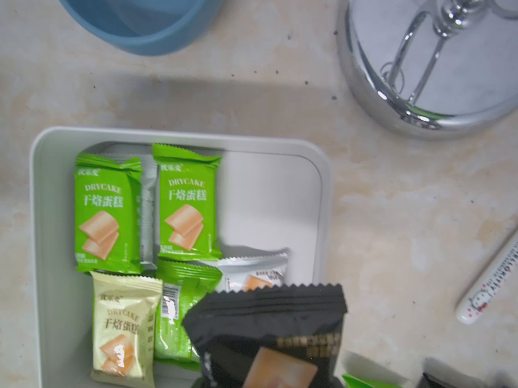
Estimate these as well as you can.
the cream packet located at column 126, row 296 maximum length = 8.4cm
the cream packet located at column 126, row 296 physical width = 4.7cm
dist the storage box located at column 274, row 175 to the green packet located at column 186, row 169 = 6.6cm
